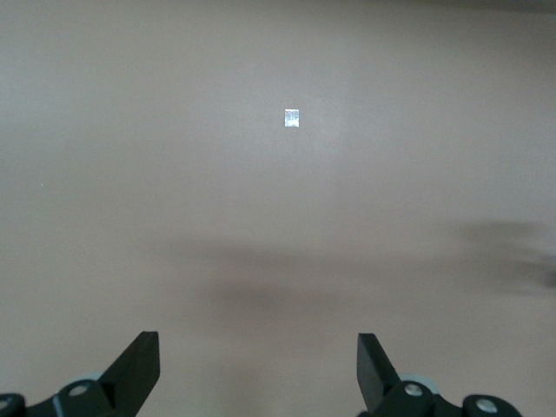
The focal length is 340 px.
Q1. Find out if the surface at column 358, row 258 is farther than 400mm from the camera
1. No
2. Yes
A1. 2

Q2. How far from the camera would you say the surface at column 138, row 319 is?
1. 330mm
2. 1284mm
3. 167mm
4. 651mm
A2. 4

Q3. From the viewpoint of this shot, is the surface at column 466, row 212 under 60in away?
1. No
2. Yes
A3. 2

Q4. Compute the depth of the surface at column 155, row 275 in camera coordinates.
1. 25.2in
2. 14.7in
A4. 1

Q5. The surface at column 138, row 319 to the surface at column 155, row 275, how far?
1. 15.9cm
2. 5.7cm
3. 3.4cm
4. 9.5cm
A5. 4

